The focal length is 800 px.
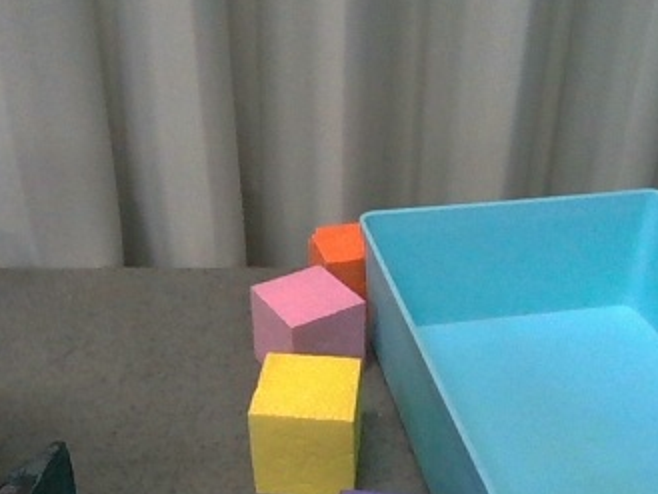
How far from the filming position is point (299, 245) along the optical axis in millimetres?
753

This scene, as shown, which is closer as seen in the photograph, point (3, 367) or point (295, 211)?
point (3, 367)

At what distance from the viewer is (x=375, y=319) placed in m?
0.563

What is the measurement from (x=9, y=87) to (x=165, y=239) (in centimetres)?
18.5

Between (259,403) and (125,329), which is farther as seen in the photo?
(125,329)

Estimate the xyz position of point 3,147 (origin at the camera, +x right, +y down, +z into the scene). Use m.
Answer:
(-0.270, -0.083, 0.660)

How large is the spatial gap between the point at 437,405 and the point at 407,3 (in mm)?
384

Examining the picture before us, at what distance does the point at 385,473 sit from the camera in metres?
0.481

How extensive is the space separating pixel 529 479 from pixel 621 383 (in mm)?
125

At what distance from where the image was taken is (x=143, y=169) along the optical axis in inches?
27.53

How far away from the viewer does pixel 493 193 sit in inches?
27.44

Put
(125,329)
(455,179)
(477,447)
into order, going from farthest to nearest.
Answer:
(455,179) → (125,329) → (477,447)

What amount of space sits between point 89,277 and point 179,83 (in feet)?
0.625

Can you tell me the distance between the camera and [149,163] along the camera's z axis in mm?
692

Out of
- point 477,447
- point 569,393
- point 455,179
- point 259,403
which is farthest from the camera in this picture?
point 455,179

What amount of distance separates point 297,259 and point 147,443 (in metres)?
0.292

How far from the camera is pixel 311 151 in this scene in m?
0.702

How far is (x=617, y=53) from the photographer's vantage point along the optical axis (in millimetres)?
669

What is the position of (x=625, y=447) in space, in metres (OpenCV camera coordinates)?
(0.187, 0.126, 0.498)

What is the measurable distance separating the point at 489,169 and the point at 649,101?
13.9 centimetres

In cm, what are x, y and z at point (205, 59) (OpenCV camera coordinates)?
(-9.8, -14.8, 63.5)

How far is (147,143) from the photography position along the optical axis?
684 millimetres

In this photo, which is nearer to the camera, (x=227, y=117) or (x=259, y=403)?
(x=259, y=403)
